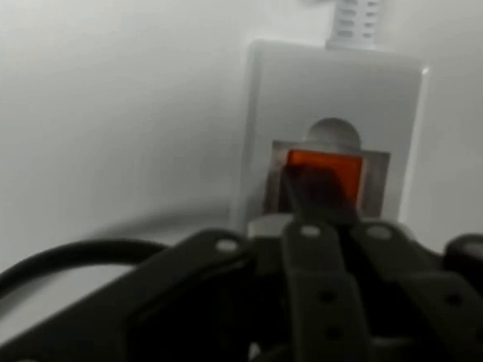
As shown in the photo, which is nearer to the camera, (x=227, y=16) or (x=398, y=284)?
(x=398, y=284)

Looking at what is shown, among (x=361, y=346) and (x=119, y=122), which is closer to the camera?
(x=361, y=346)

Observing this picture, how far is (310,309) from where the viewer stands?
0.318 feet

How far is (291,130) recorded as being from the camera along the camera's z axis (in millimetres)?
164

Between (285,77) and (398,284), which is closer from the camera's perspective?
(398,284)

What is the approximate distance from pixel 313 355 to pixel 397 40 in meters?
0.14

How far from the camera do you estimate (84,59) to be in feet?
0.64

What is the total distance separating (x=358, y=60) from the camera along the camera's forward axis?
160 millimetres

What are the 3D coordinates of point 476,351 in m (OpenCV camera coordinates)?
(0.033, 0.024, 0.090)

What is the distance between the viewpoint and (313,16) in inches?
7.57

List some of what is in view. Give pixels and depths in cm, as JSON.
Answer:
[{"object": "red-orange switch", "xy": [344, 160], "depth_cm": 16.6}]

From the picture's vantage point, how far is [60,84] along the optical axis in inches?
7.74

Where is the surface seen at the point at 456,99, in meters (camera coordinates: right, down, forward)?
(0.070, -0.027, 0.202)

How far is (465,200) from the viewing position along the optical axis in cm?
21.1

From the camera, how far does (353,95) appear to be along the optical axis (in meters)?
0.16

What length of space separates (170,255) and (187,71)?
3.70 inches

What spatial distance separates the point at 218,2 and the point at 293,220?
0.286 ft

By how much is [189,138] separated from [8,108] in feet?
0.20
